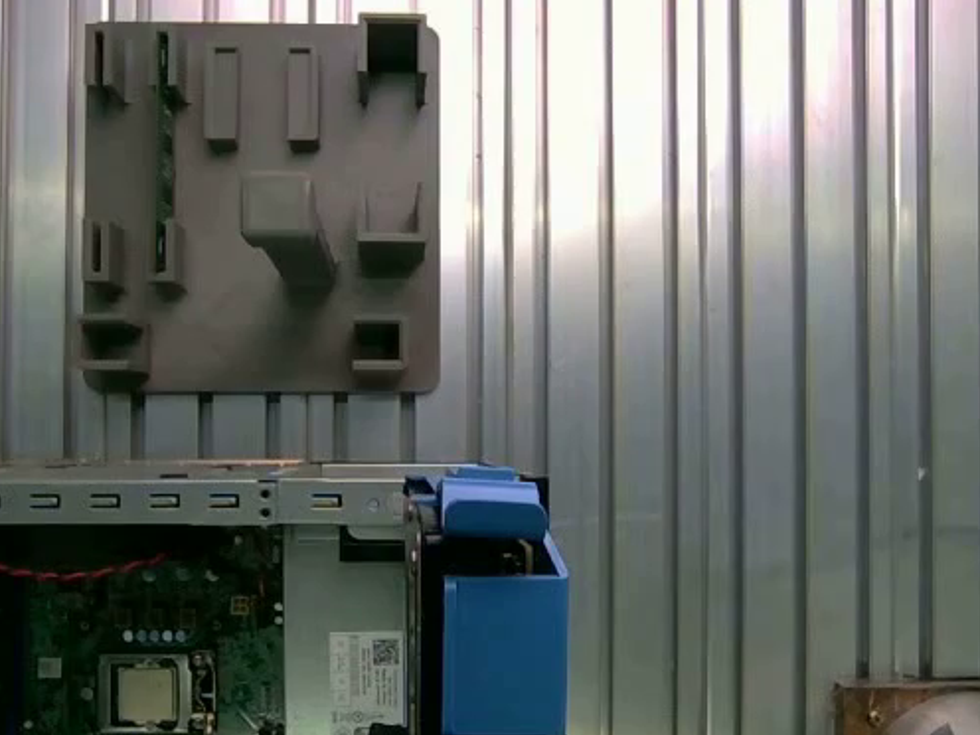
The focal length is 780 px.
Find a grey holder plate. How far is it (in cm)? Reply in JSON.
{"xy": [259, 222], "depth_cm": 31.8}
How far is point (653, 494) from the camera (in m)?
0.47
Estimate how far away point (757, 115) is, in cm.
47.7
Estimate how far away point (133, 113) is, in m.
0.45
